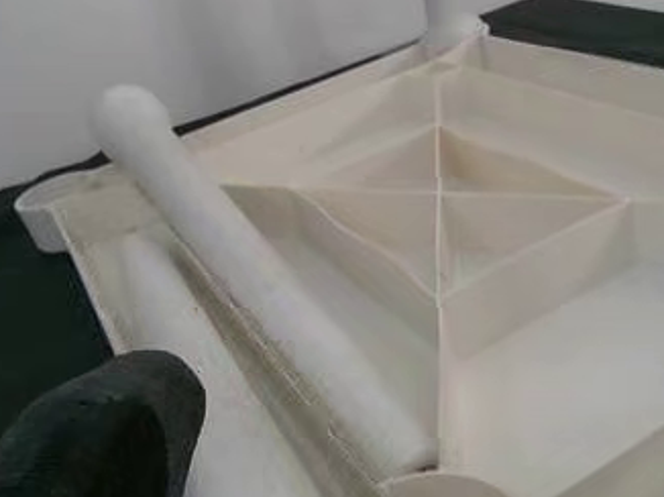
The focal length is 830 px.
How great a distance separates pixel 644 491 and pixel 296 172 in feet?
1.19

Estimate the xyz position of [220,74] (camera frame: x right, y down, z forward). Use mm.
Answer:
(-94, -149, 732)

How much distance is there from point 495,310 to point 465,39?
34.6 centimetres

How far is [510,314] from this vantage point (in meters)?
0.30

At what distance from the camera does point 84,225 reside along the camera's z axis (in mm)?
473

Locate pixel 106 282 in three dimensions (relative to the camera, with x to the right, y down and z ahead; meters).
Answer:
(-0.102, 0.016, 0.392)

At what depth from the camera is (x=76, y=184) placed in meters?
0.50

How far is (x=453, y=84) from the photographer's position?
56.5cm

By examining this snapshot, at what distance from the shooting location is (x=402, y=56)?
1.965 ft

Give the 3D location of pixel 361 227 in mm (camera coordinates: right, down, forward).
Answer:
(15, -10, 400)

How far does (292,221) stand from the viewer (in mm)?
433

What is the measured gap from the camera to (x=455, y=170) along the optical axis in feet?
1.50

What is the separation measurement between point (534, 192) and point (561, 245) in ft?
0.29

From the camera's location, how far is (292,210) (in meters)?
0.43

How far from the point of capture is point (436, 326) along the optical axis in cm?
28.8
